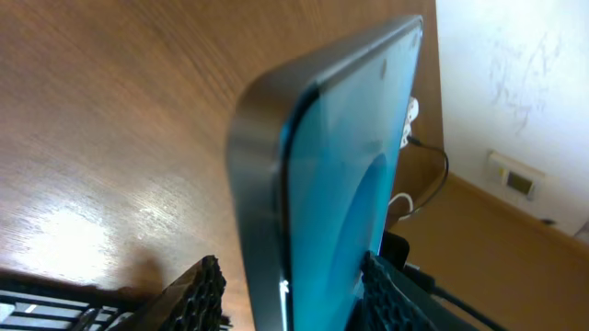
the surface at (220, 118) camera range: 40.2 centimeters
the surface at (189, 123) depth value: 38.0 centimeters
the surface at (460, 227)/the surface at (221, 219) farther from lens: the surface at (460, 227)
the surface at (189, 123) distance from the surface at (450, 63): 55.4 centimeters
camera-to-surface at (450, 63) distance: 63.1 centimeters
